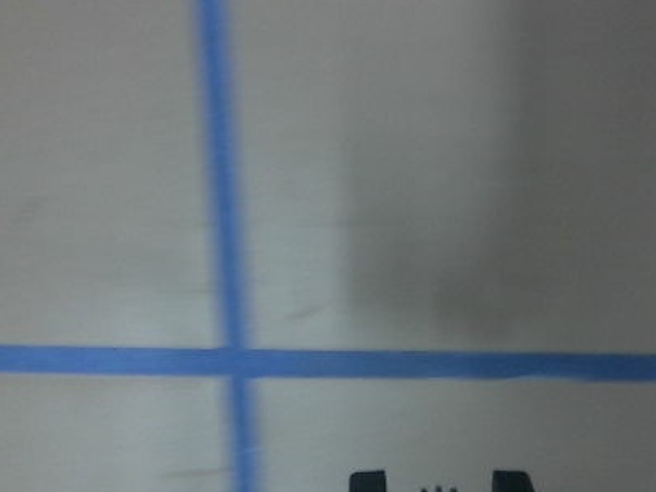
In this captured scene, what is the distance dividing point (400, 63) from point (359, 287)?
0.08 m

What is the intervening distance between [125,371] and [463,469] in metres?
0.12

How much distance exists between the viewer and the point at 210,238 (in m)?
0.27

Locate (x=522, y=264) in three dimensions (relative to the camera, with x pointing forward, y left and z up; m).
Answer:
(0.257, -0.067, -0.006)

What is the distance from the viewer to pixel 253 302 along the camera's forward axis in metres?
0.27

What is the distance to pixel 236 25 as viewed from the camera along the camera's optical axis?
25.8 cm

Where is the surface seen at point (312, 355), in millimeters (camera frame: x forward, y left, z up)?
(266, 5, -38)

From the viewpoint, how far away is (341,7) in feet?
0.84

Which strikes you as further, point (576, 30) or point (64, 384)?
point (64, 384)

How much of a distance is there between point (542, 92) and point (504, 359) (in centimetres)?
9.2

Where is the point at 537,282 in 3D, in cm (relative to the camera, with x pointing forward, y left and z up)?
(25.7, -7.2, -1.3)

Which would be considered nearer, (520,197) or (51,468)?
(520,197)

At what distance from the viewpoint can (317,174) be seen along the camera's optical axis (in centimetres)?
26.1

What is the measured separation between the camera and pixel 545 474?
26.3 cm

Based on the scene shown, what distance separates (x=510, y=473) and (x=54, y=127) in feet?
0.64

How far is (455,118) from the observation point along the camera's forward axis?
25.5 cm

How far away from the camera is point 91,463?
0.28 metres

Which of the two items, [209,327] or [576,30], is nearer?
[576,30]

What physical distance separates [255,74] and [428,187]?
0.230 ft

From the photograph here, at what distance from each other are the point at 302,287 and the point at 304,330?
0.01 metres

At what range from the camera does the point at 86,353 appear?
27.3 centimetres
